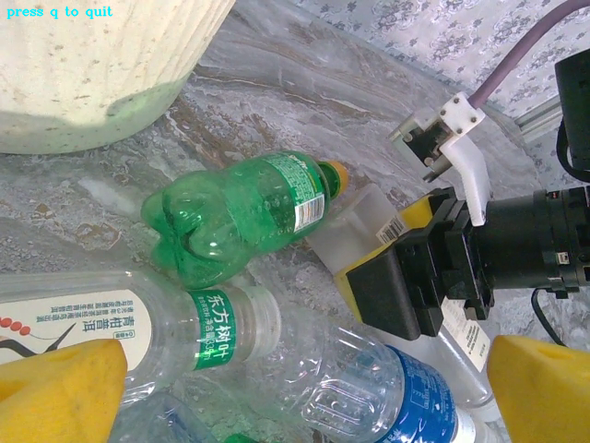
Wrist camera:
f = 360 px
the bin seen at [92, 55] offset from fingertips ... 9cm to the left, 7cm up, 9cm forward
